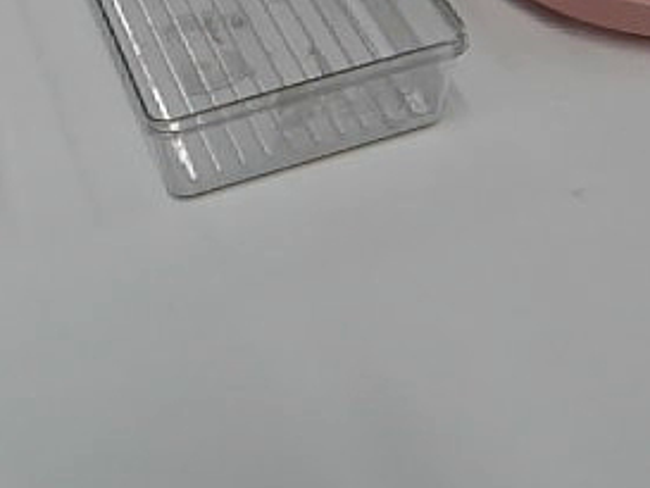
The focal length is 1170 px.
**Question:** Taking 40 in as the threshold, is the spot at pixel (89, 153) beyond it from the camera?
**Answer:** nope

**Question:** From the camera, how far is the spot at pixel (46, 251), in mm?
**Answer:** About 453 mm.

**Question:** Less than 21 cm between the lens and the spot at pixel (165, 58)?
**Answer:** nope

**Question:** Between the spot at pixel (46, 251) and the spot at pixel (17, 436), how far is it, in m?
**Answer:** I'd say 0.081 m.

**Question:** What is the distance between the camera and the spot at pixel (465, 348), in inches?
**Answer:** Estimated at 16.8 in.

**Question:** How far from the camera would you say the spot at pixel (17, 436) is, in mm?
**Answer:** 403 mm from the camera.

